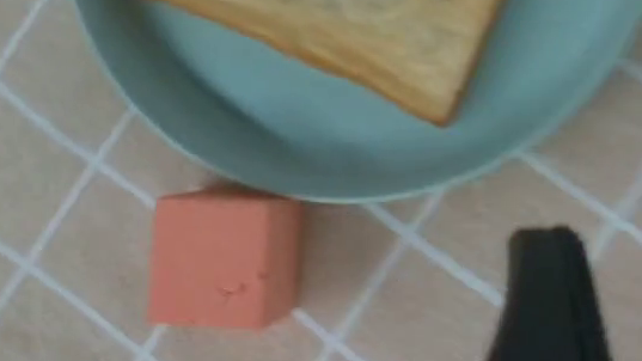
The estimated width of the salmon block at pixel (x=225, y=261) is 0.047 meters.
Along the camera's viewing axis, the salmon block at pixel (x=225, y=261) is 0.308 meters out.
